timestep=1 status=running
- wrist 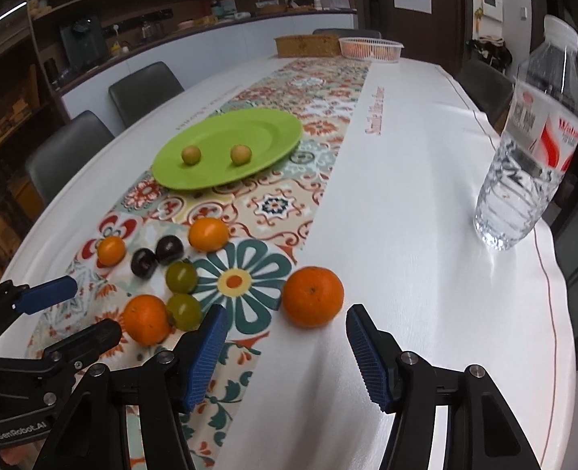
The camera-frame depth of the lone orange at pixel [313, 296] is 0.15 m.
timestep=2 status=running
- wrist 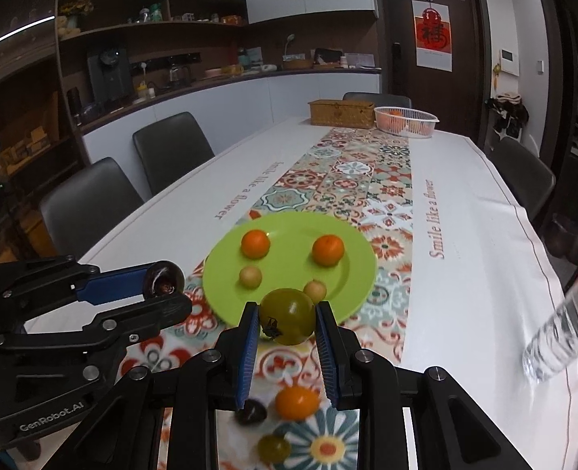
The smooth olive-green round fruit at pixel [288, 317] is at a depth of 0.10 m.
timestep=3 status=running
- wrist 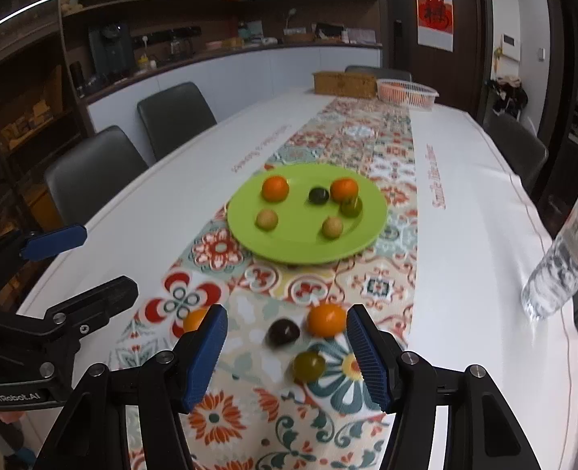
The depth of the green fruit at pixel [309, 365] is 0.18 m.
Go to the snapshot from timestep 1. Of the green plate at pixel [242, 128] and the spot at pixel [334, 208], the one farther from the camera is the green plate at pixel [242, 128].
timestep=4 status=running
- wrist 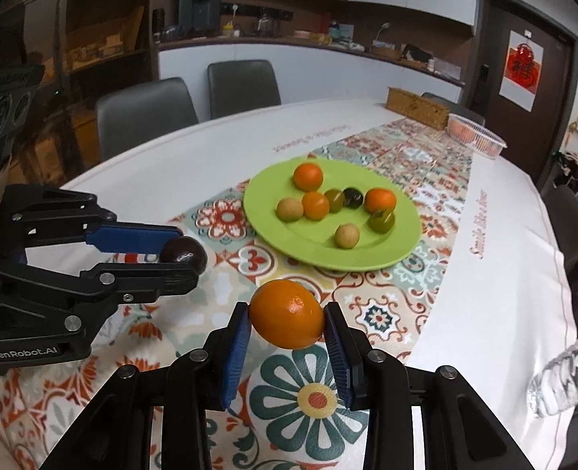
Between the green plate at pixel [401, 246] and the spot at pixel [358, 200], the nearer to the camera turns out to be the green plate at pixel [401, 246].
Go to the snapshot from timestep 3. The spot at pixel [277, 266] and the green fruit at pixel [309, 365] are 0.13 m apart.
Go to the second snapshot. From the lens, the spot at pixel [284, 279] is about 0.31 m away.
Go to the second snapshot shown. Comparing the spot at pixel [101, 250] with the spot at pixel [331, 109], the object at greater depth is the spot at pixel [331, 109].
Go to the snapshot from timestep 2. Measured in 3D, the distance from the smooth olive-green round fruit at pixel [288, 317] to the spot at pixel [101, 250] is 0.50 m.
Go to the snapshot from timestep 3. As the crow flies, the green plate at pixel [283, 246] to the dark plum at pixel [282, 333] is 0.11 m.
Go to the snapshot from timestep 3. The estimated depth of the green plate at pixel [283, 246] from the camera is 0.29 m.
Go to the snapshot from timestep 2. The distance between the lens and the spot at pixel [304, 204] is 0.45 m.
